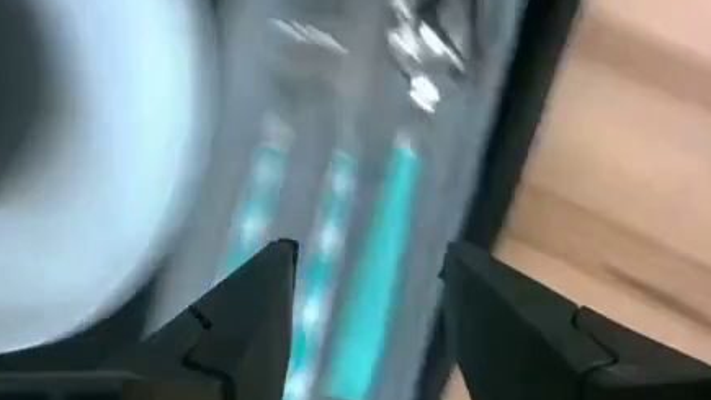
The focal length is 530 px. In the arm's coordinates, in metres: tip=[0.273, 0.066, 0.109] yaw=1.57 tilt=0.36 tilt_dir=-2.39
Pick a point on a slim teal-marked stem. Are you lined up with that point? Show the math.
Slim teal-marked stem: pixel (362, 328)
Spot straight below the gripper: (422, 198)
Offset right in the picture ≈ -0.024 m
Offset up in the picture ≈ -0.056 m
Picture right, in the arm's axes = (cos(yaw), sin(yaw)) = (cos(1.57), sin(1.57)) = (0.001, 1.000)
Picture up, in the arm's axes = (-sin(yaw), cos(yaw)) = (-1.000, 0.001)
Move = offset right × picture right + offset up × picture up = -0.024 × (0.001, 1.000) + (-0.056) × (-1.000, 0.001) = (0.056, -0.024) m
Target = tip + move = (0.273, 0.066) + (0.056, -0.024) = (0.329, 0.042) m
Length of the move = √(0.056² + (-0.024)²) = 0.061 m
Lined up (within 0.02 m)? 0.061 ≥ 0.02, so no
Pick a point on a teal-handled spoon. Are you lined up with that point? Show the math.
Teal-handled spoon: pixel (432, 31)
Spot straight below the gripper: (422, 198)
Offset right in the picture ≈ 0.002 m
Offset up in the picture ≈ 0.065 m
Picture right, in the arm's axes = (cos(yaw), sin(yaw)) = (cos(1.57), sin(1.57)) = (0.001, 1.000)
Picture up, in the arm's axes = (-sin(yaw), cos(yaw)) = (-1.000, 0.001)
Move = offset right × picture right + offset up × picture up = 0.002 × (0.001, 1.000) + 0.065 × (-1.000, 0.001) = (-0.065, 0.002) m
Target = tip + move = (0.273, 0.066) + (-0.065, 0.002) = (0.208, 0.068) m
Length of the move = √((-0.065)² + 0.002²) = 0.065 m
Lined up (within 0.02 m)? 0.065 ≥ 0.02, so no
